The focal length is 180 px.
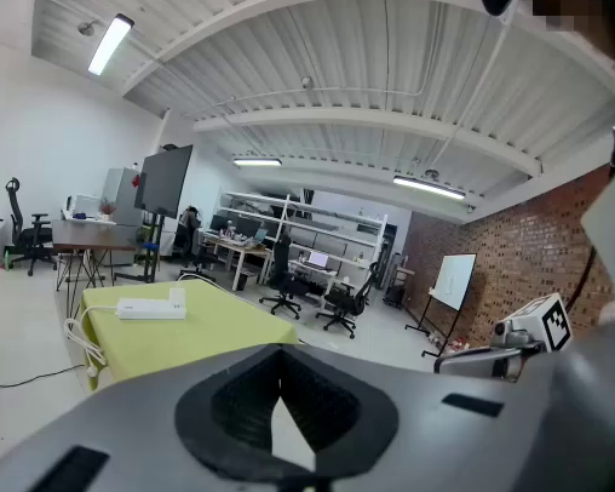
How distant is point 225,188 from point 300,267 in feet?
9.830

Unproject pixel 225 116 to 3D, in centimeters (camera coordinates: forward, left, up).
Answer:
(262.7, 132.4, 227.5)

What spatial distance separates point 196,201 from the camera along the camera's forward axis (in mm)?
3619

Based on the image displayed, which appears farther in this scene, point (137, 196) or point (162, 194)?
point (137, 196)

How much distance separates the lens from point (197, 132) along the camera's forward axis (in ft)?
10.205

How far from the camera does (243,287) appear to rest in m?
2.983

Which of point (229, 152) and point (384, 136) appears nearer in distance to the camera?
point (384, 136)

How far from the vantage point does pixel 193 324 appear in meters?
0.479

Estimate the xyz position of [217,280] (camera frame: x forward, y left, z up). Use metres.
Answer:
(3.000, 1.618, -0.619)

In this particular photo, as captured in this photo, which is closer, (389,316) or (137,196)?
(137,196)

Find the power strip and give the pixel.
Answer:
[150,308]

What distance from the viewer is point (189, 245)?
240.5 centimetres

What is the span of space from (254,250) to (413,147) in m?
3.061

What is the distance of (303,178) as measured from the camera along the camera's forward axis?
4.205 metres

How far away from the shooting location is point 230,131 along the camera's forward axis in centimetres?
319.7

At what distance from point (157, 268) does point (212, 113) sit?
2937 millimetres

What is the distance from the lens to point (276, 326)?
0.685m

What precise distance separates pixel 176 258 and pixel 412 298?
6.412 metres
